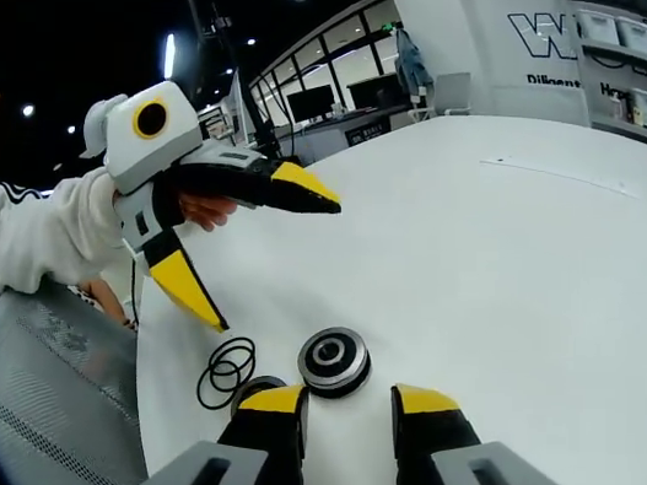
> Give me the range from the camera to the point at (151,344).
9.2 inches
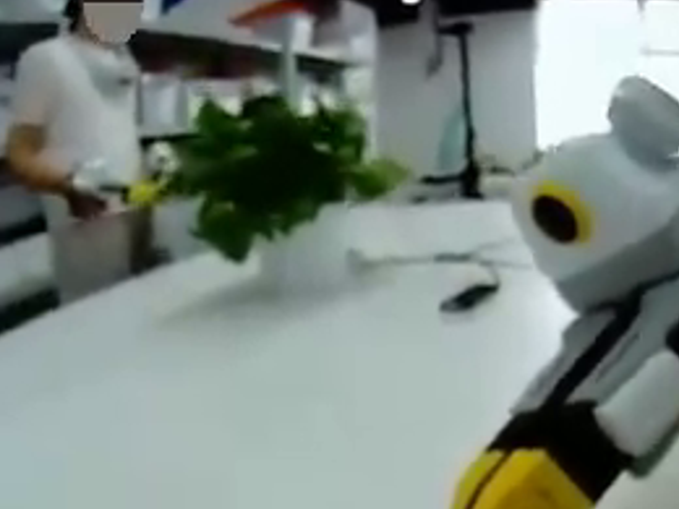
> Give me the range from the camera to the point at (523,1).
182.7 inches
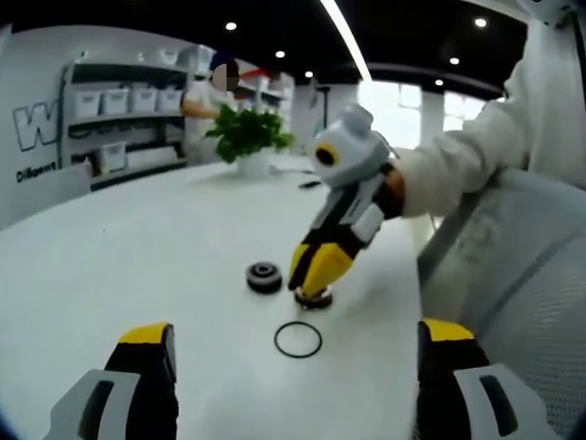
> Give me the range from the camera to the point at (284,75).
161.5 inches
